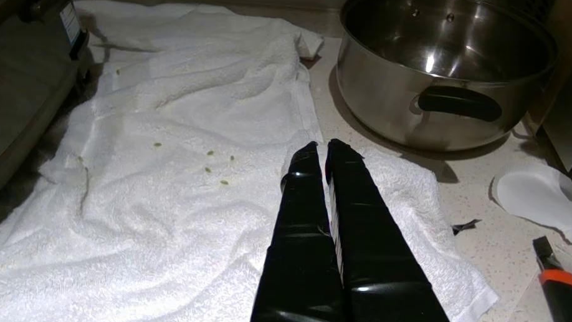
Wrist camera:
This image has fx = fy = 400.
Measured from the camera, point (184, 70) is 21.7 inches away.
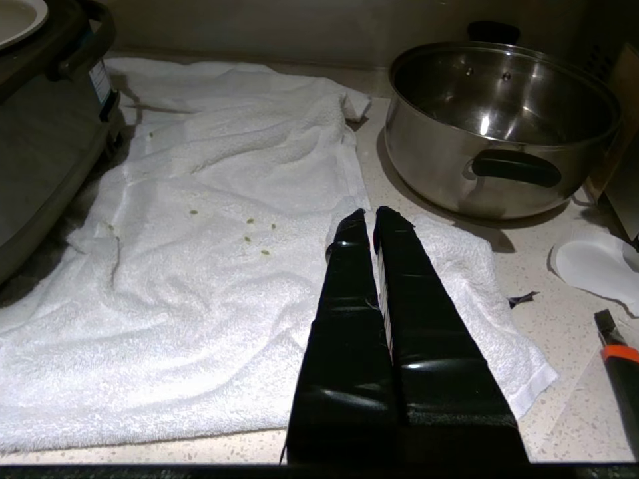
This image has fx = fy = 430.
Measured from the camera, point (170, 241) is 16.8 inches away.
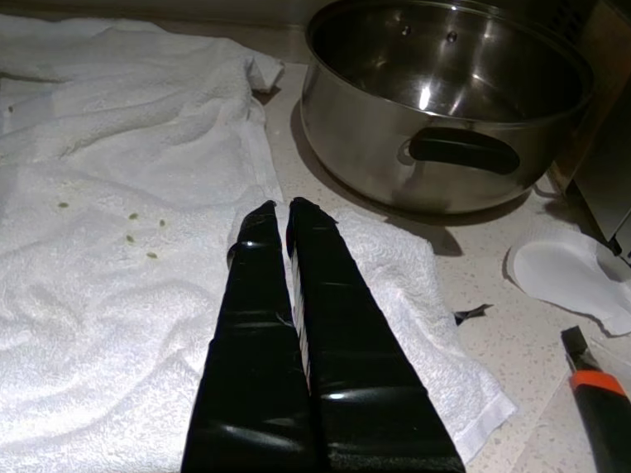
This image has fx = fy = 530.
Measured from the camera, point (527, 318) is 17.3 inches away.
